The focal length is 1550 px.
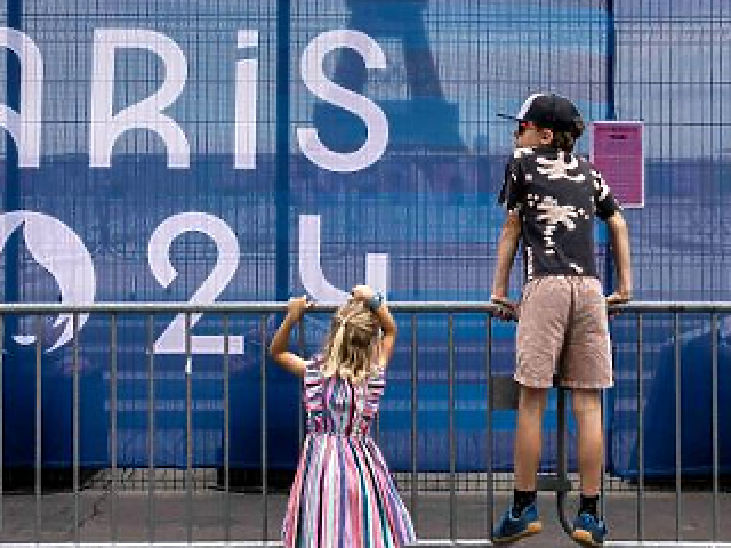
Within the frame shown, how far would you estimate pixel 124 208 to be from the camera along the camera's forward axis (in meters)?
8.33

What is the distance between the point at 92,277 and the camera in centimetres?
831

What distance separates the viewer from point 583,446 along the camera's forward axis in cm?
593

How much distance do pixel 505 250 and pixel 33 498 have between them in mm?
3430

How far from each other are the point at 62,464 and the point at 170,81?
2114mm

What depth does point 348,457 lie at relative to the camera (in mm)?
5337

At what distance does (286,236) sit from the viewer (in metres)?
8.31

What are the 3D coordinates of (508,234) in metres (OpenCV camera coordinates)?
(0.57, -0.16, 6.21)

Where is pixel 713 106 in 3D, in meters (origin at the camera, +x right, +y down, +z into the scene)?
(1.89, -0.91, 8.31)

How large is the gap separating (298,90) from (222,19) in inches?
22.3

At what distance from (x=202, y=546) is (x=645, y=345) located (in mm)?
3122

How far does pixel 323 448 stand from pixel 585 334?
4.07ft

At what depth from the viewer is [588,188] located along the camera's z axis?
608 cm

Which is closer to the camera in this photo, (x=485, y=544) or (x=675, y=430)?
(x=485, y=544)

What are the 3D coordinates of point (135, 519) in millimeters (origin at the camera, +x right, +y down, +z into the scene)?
(-1138, 1210, 7862)

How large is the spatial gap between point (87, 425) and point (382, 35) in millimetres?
2610

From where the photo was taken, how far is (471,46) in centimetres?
833

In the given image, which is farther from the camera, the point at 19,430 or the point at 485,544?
the point at 19,430

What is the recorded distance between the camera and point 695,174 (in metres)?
8.30

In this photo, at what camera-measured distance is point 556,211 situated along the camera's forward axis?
6.03 m
